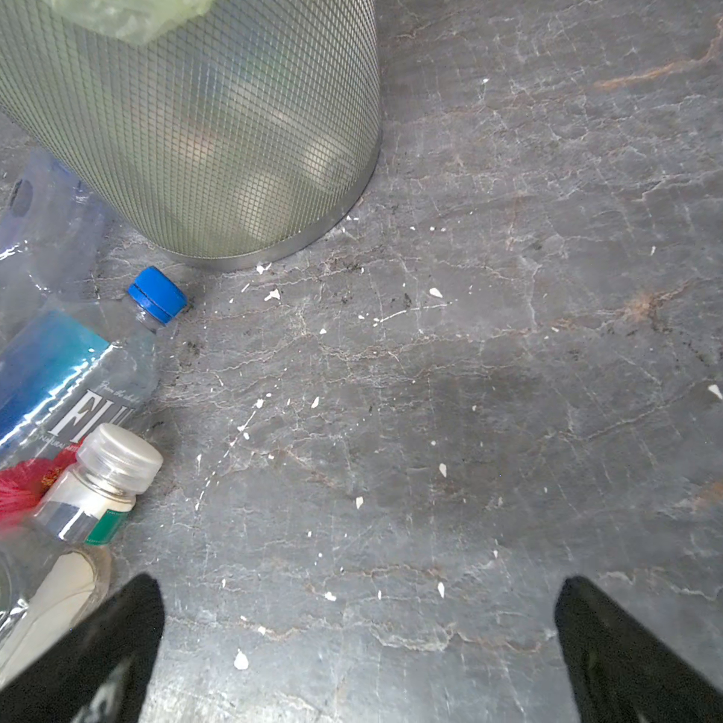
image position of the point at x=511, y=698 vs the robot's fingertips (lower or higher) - lower
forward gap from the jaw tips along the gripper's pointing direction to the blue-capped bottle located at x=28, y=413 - 12.0 cm
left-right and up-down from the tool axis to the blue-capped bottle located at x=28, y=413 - left by 17.4 cm, then down by 3.2 cm
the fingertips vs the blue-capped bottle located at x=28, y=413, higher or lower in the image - lower
